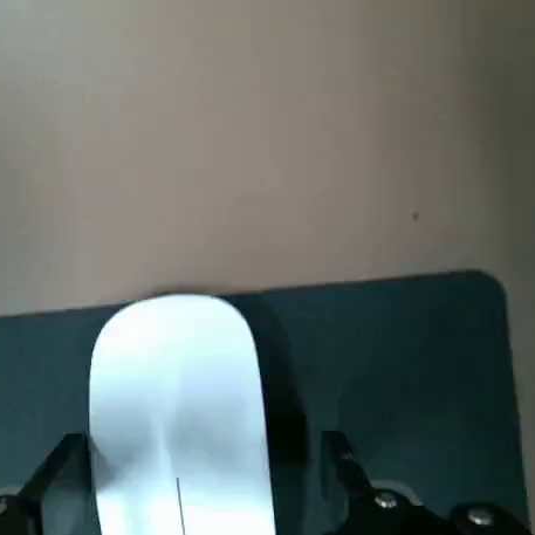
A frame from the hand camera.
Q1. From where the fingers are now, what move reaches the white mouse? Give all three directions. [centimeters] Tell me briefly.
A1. The white mouse is 0.8 cm left, 1.6 cm up and 1.1 cm back.

